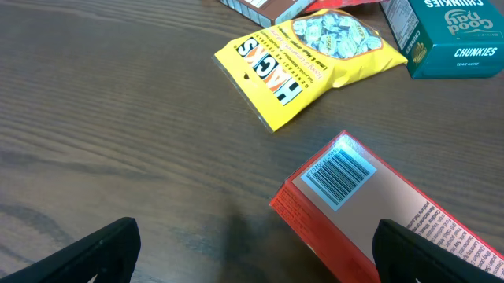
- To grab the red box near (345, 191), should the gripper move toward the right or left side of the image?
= right
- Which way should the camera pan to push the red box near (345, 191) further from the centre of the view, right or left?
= left
